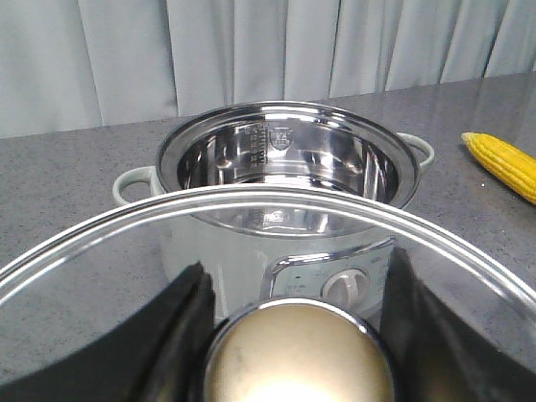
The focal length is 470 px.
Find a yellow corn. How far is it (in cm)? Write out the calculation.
Pixel: (525, 175)
Edges: (502, 180), (521, 152)
Apparent size = sqrt((521 - 502)^2 + (180 - 152)^2) = 34 px
Actual size ≈ 4.8 cm
Distance = focal length * actual size / apparent size = 470 * 4.8 / 34 = 66.4 cm
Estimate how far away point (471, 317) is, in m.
0.166
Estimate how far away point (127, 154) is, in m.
0.665
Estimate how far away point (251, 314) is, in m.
0.101
